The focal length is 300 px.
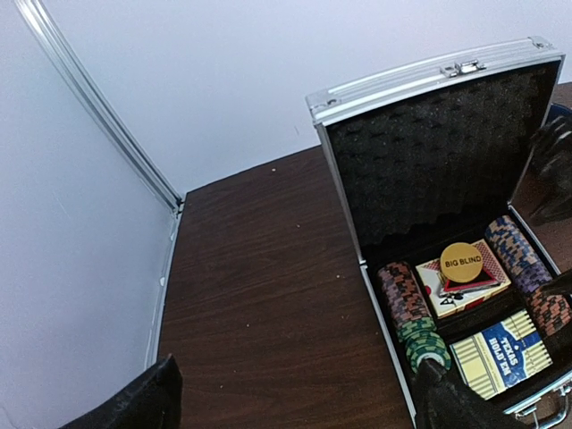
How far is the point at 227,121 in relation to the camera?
528 millimetres

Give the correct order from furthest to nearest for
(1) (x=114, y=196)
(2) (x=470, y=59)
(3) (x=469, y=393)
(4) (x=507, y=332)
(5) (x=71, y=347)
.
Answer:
(1) (x=114, y=196)
(5) (x=71, y=347)
(4) (x=507, y=332)
(2) (x=470, y=59)
(3) (x=469, y=393)

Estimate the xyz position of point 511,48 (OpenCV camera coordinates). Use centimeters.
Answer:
(15.5, -12.5, 15.1)

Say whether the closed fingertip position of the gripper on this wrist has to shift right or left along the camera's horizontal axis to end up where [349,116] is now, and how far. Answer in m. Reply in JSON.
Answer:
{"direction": "right", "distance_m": 0.031}

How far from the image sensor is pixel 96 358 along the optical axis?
1.069 ft

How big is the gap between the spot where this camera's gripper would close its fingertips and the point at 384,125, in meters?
0.167

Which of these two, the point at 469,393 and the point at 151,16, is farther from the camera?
the point at 151,16

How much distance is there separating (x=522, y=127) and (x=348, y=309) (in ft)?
0.890

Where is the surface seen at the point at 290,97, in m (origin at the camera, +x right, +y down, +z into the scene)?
(-0.007, -0.222, 0.502)

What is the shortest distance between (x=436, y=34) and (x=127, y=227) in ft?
2.130

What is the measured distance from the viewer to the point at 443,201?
0.291m

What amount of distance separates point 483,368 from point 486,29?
1.809 feet

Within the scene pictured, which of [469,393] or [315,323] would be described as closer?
[469,393]

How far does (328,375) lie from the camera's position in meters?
0.294

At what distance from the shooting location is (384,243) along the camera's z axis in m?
0.325

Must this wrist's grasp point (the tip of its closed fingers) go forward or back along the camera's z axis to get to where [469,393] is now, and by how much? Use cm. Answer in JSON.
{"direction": "back", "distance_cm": 2.9}

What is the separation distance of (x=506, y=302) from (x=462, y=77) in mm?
242

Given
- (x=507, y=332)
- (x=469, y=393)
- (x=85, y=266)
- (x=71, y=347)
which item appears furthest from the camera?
(x=85, y=266)

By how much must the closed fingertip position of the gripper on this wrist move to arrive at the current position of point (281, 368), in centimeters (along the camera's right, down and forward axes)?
(-1.6, 11.2, 22.3)

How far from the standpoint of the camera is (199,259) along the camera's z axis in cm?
47.5

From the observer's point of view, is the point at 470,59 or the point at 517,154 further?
the point at 517,154

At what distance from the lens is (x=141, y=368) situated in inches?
15.81

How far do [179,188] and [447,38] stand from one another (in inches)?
24.30

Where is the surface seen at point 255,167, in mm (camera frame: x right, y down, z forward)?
(-77, -111, 591)

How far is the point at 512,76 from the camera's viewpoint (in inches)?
6.68

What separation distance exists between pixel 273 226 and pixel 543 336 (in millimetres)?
390

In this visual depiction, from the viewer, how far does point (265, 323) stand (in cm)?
36.2
